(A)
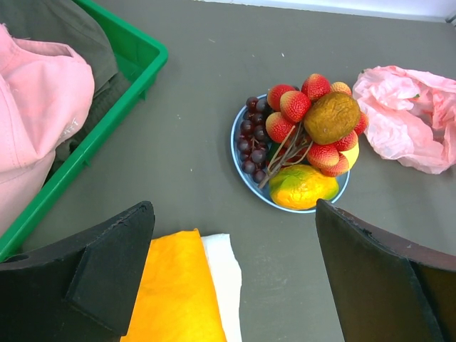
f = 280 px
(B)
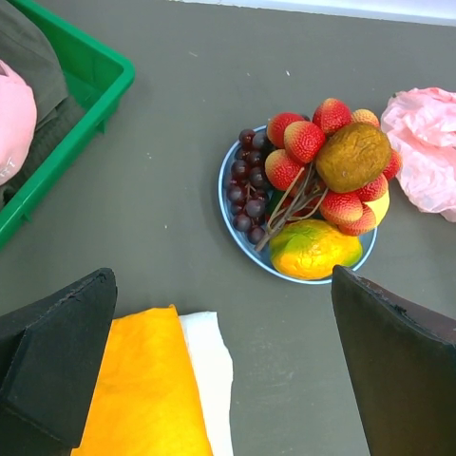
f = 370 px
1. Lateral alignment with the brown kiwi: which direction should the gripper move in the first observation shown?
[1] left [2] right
[2] right
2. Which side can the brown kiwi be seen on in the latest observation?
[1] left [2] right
[2] right
